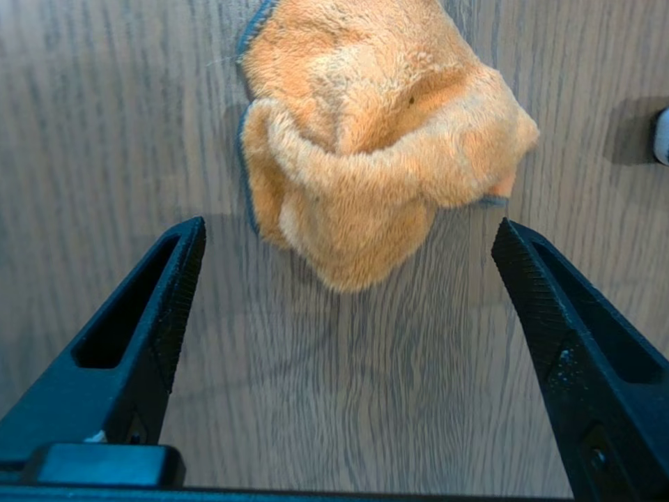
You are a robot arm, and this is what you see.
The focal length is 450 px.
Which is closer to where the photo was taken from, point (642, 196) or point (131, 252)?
Point (131, 252).
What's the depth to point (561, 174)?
26.3 cm.
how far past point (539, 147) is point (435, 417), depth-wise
3.8 cm.
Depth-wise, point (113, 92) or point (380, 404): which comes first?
Point (113, 92).
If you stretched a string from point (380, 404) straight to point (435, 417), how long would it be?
4.2 cm.
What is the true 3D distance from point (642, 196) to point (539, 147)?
8.7 cm.
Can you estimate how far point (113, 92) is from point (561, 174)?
24.1 cm.
